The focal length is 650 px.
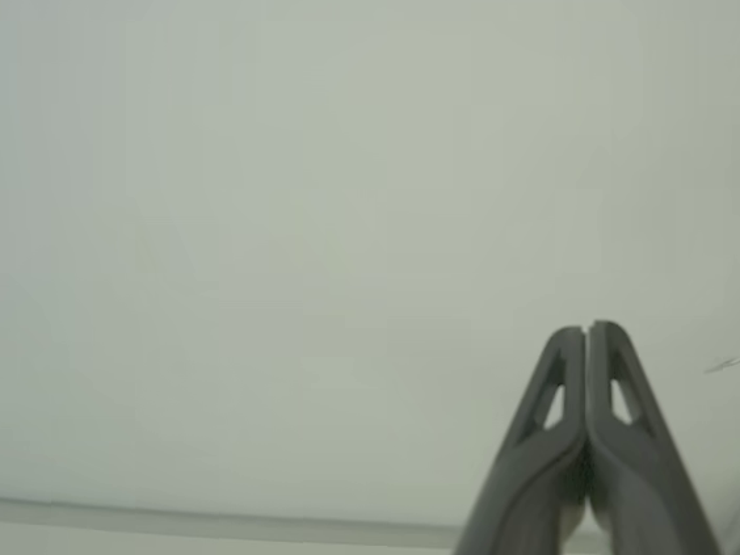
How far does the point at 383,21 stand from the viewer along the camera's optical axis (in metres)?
0.486

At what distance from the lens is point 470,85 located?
50.2 centimetres

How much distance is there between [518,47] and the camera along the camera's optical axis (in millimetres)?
478

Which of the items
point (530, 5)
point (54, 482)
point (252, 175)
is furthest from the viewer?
point (54, 482)

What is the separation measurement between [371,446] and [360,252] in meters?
0.266

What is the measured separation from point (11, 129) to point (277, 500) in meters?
0.483

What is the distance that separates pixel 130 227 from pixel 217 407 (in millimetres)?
220

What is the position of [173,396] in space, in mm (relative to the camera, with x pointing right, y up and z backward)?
(-196, -126, -742)

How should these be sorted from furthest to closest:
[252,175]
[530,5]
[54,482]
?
[54,482] → [252,175] → [530,5]

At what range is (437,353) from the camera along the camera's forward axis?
0.669m

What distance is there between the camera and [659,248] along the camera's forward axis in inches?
21.91

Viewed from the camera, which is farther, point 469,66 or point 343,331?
point 343,331

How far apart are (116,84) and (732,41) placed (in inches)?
18.05

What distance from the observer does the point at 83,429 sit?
78.5cm

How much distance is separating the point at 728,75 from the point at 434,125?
233mm

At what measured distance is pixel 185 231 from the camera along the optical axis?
24.32 inches

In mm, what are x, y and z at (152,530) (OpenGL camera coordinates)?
(-246, -296, -823)

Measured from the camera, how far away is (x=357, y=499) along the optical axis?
0.823 meters

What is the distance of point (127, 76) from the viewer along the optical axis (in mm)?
542

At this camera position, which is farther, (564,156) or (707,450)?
(707,450)

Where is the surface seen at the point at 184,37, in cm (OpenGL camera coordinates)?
(-12.6, 16.9, -51.8)

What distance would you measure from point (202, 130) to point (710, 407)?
57.4 centimetres
